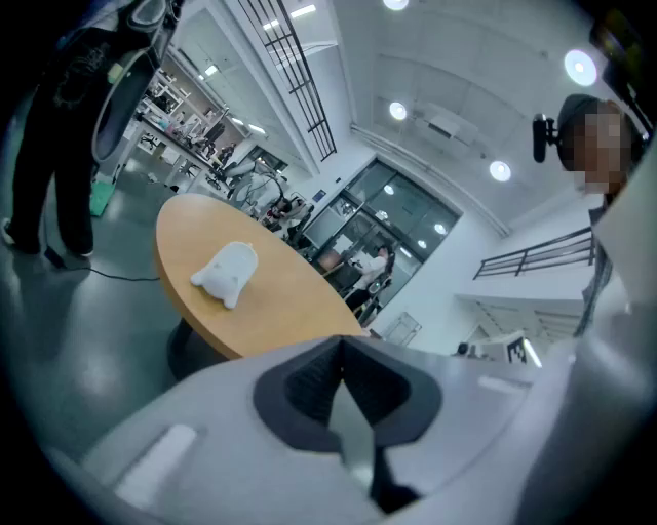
The camera is separated from point (436, 198) by three hundred forty-nine centimetres.
Relative to the camera, point (341, 171) sits at a depth of three hundred ninety-five centimetres.
As far as I can tell, point (404, 209) is three hundred seventy-five centimetres from the camera.
From where the picture was taken, point (398, 244) is about three hundred seventy-one centimetres away.
The actual distance between point (320, 225) and point (425, 145) is close to three hundred thirty-nine centimetres.
